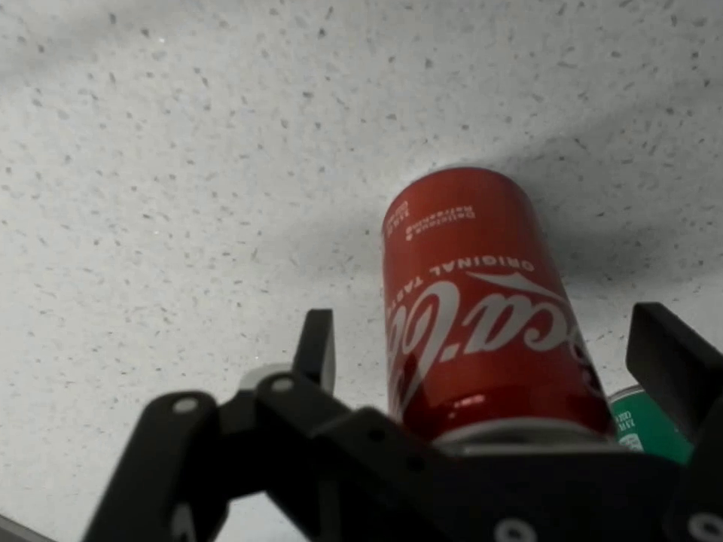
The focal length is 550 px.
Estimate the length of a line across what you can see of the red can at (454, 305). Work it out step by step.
Actual size: about 5.2 cm
Opposite edges: (385, 309), (567, 300)
Size in pixels = sqrt((567 - 385)^2 + (309 - 300)^2) = 182 px
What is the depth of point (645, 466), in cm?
9.0
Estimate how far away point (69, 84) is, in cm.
17.1
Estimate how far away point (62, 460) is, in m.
0.321
